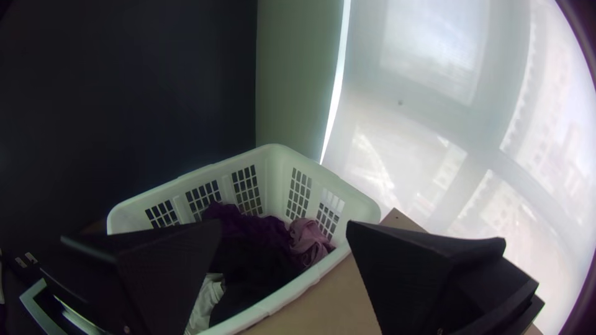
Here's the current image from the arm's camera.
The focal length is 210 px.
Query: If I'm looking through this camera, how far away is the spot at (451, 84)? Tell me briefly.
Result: Close to 40.4 centimetres.
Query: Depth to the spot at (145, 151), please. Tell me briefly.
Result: Looks like 91.8 centimetres.
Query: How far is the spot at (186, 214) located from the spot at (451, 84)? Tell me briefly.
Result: About 82.5 centimetres apart.
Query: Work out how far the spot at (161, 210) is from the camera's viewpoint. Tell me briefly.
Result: Somewhere near 51.3 centimetres.
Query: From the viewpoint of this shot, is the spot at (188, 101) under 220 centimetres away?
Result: Yes
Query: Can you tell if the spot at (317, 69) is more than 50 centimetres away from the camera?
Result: Yes
